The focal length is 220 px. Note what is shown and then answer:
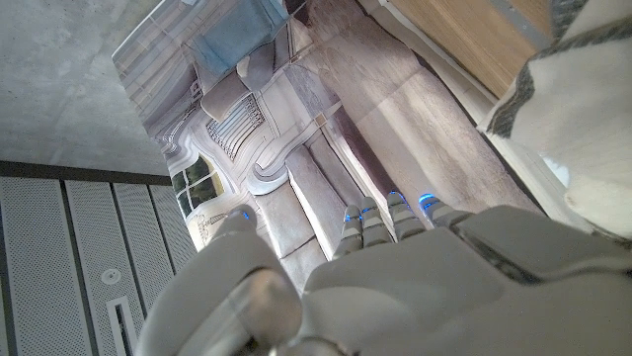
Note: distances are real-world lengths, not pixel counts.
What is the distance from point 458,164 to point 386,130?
145mm

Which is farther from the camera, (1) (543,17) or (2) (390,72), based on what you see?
(2) (390,72)

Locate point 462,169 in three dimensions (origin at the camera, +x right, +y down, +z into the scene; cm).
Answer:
(26.7, -3.3, 40.1)

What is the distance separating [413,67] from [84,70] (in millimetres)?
1184

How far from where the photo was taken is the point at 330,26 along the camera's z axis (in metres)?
0.56

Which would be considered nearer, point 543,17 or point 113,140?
point 543,17

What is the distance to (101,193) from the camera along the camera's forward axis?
1218 millimetres

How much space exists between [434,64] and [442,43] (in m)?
0.04

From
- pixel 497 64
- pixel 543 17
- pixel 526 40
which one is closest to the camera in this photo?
pixel 543 17

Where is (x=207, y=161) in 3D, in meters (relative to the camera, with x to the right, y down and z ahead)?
(-0.384, -0.088, 0.771)

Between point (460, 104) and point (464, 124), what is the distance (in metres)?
0.03

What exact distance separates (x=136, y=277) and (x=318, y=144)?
4.081ft

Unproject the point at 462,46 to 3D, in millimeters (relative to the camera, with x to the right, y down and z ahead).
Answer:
(251, -224, 377)

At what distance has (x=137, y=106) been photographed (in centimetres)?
90.3

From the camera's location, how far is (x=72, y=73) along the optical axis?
0.84 metres

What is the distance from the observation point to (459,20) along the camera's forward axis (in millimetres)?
343

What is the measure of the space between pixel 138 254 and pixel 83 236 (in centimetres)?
23.9

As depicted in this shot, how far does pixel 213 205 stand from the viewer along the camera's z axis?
728 millimetres

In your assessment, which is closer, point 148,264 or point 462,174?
point 462,174

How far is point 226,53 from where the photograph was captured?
75.8 cm

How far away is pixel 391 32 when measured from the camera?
487 millimetres

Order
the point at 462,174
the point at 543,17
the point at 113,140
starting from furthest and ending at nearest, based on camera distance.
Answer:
1. the point at 113,140
2. the point at 462,174
3. the point at 543,17

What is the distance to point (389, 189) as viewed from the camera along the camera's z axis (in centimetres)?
45.8
